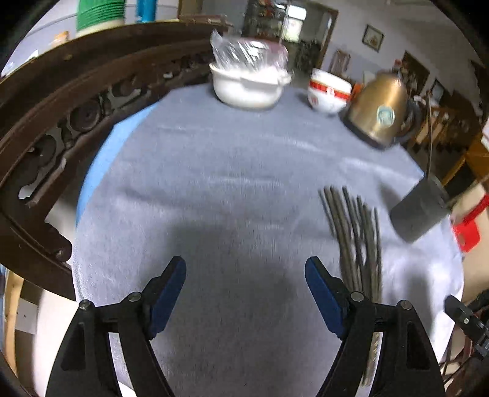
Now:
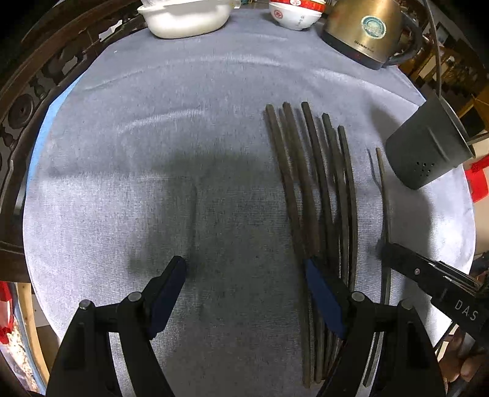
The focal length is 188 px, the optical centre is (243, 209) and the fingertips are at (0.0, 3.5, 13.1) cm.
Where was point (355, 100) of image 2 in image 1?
[371, 183]
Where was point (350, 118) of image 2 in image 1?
[367, 196]
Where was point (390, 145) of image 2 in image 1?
[393, 214]
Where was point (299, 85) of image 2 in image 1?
[335, 171]
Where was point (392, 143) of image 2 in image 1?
[395, 213]
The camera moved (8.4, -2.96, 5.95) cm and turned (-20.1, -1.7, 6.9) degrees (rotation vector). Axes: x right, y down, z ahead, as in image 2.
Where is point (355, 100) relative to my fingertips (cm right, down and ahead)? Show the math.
Match in image 1: (371, 183)
Lens distortion: too large to triangulate
Depth by eye ≈ 18.5 cm
Right of the camera ≈ 14.8 cm
Down from the camera ≈ -14.4 cm
From the fingertips = (right, down, depth) − fingertips = (14.8, -14.4, 18.5) − (0.0, 3.5, 13.1) = (14.8, -17.9, 5.4) cm
Between the fingers? no
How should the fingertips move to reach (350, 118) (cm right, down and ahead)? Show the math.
Match in image 1: (367, 196)
Lens distortion: too large to triangulate
Depth by eye ≈ 17.2 cm
Right of the camera ≈ 12.2 cm
Down from the camera ≈ -10.5 cm
From the fingertips = (right, down, depth) − fingertips = (12.2, -10.5, 17.2) − (0.0, 3.5, 13.1) = (12.2, -14.0, 4.1) cm
Between the fingers? no
